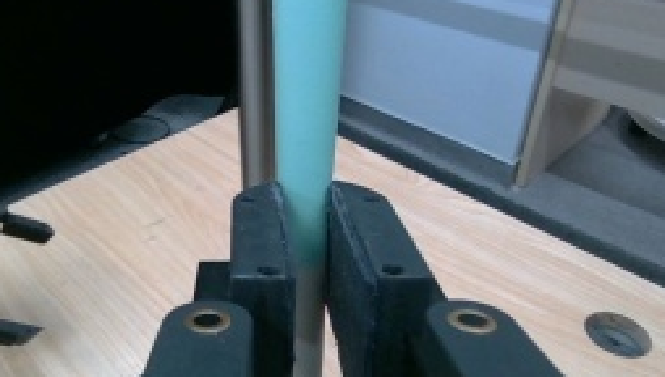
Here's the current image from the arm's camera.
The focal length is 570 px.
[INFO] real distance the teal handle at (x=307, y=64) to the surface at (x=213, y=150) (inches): 26
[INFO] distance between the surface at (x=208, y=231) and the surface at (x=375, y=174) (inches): 9
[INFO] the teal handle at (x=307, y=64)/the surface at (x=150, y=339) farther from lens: surface at (x=150, y=339)
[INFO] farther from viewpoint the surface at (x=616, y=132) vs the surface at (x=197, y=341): surface at (x=616, y=132)
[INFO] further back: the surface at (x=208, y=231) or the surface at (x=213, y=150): surface at (x=213, y=150)
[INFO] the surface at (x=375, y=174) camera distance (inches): 28
